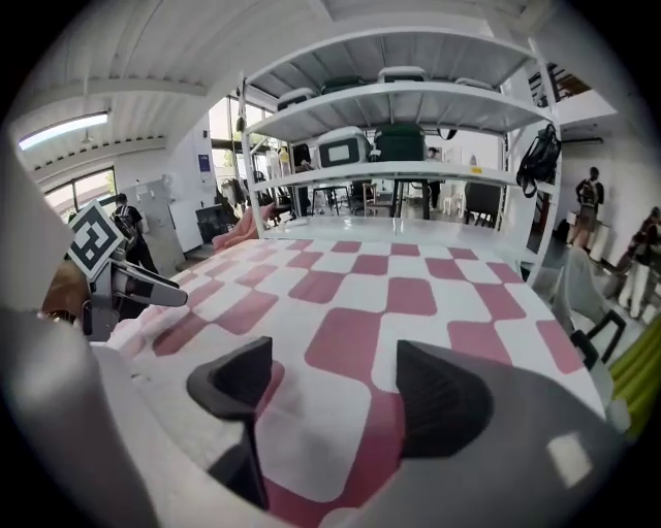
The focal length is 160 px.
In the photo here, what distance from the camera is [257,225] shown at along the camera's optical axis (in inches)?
43.58

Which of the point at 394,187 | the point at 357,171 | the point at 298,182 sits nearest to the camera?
the point at 357,171

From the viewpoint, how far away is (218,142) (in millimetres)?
2774

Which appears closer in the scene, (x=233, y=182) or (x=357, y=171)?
(x=357, y=171)

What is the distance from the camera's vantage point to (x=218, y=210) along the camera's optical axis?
299.5 cm

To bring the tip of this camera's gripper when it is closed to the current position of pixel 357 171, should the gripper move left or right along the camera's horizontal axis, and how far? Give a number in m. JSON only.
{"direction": "right", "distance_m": 0.151}

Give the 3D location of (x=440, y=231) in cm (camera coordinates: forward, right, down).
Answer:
(86.8, 71.7, -20.6)

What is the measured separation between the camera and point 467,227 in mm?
953

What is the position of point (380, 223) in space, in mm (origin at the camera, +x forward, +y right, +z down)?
(1100, 378, -299)

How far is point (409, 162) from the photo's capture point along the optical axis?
1.982 ft

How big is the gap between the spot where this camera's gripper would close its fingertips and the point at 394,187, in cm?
178.9

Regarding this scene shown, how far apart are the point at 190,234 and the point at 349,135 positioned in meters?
3.511

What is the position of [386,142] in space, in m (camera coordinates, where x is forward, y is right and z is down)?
(0.670, 0.302, -0.639)

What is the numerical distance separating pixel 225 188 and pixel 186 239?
1.613m

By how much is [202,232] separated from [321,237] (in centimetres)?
327.0

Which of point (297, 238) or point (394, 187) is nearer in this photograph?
point (297, 238)

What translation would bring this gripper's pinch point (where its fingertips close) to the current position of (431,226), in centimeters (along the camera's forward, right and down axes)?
(87.4, 73.5, -31.9)

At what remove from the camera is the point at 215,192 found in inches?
118.16

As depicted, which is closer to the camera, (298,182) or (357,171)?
(357,171)

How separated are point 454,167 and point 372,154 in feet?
1.383

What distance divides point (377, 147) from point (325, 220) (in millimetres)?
725

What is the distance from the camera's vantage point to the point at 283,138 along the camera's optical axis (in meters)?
1.086

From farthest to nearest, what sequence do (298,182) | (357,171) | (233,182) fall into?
(233,182) → (298,182) → (357,171)

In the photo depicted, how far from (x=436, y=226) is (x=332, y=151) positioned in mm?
874

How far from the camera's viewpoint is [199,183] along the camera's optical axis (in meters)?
2.590

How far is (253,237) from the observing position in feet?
4.833
